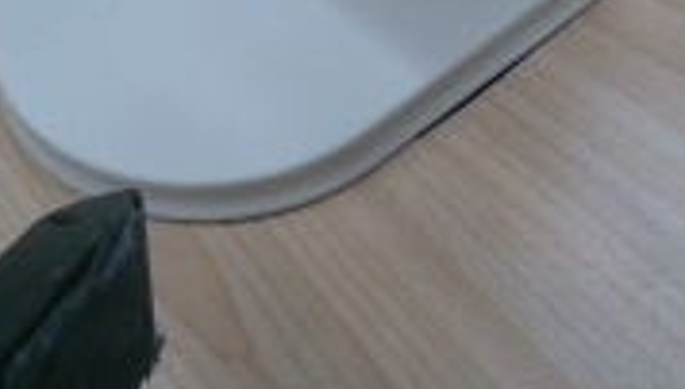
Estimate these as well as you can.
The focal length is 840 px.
Q1. In three-dimensional space, how far apart are the surface at x=352, y=186 and the surface at x=586, y=13? (in centimetres) Just the number.
A1. 6.4

Q2. How far is the surface at x=586, y=13 from where the picture was taken? (in centimetres) Just the number.
A2. 17.4

Q3. Depth estimate for the surface at x=525, y=44, please. (in centimetres) Just the number.
A3. 16.7

Q4. Find the depth of the surface at x=51, y=379. (in centimetres) Just the number.
A4. 7.1

Q5. Between the surface at x=467, y=306 and the surface at x=525, y=44, how far is it? (in centimetres) Just the number.
A5. 5.6

